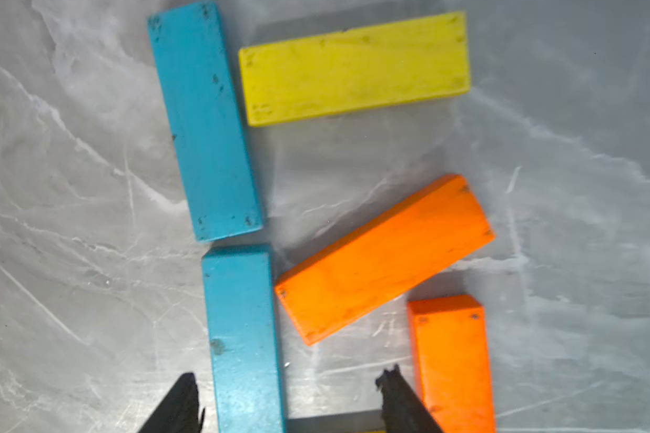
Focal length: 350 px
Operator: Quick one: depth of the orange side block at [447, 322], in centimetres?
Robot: 15.0 cm
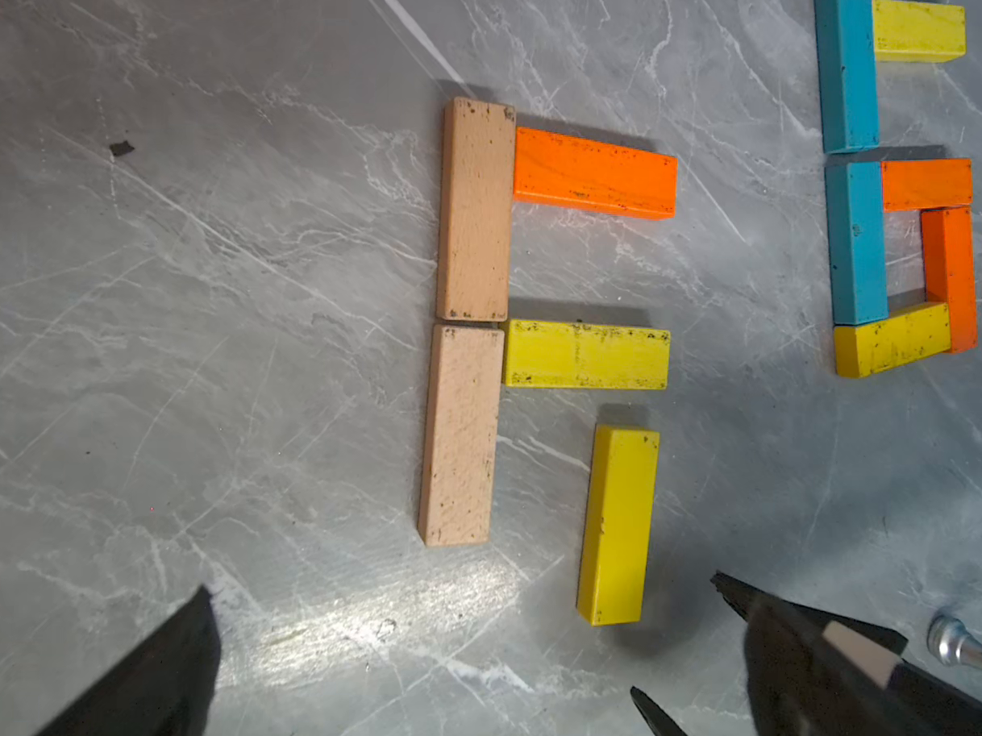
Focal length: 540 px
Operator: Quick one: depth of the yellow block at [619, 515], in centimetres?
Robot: 26.5 cm
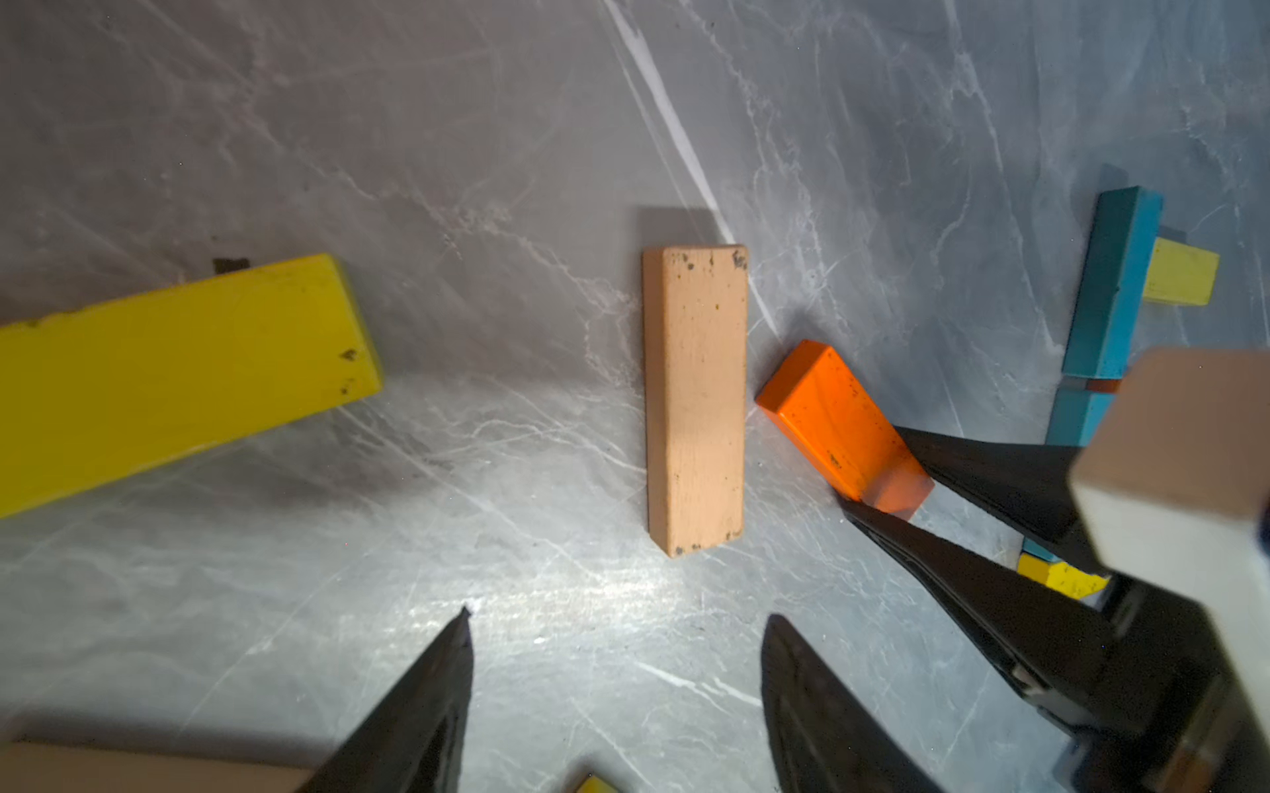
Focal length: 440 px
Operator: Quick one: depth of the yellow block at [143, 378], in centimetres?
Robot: 8.4 cm
